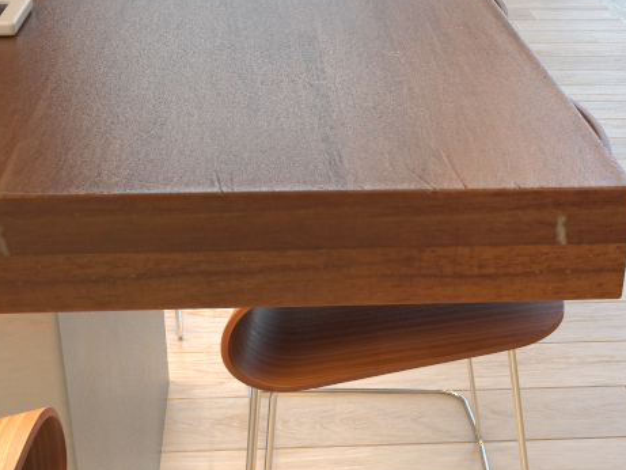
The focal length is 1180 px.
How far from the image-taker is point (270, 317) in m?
1.25

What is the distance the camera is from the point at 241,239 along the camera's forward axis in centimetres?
69

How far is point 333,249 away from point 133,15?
0.44 meters

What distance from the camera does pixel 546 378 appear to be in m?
2.27

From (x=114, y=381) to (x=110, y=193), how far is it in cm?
81

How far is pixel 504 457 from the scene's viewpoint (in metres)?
2.03

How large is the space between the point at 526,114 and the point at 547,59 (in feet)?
11.9

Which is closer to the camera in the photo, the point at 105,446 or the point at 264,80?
the point at 264,80

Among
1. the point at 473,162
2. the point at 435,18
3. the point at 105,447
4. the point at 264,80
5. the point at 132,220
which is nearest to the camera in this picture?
the point at 132,220

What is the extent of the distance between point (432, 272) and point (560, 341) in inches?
69.9

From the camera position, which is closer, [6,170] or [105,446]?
[6,170]

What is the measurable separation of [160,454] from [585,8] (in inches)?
140

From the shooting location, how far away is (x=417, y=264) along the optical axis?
697 mm

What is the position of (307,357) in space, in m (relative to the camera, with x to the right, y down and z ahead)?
(-0.01, 0.12, 1.19)

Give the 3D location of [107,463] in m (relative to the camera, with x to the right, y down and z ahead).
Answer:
(-0.24, 0.27, 1.36)

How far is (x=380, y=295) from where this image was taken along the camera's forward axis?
70cm

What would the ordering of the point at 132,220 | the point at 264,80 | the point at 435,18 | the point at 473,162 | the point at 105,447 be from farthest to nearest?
the point at 105,447 > the point at 435,18 > the point at 264,80 > the point at 473,162 > the point at 132,220

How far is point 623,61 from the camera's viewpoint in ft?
14.1

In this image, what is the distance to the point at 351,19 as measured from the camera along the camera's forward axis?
104cm

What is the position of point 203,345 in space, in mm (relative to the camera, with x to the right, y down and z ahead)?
(-222, 225, 2397)

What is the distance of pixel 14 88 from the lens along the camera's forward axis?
0.85 meters

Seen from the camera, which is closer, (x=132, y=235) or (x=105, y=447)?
(x=132, y=235)

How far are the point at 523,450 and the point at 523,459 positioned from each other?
0.05 feet
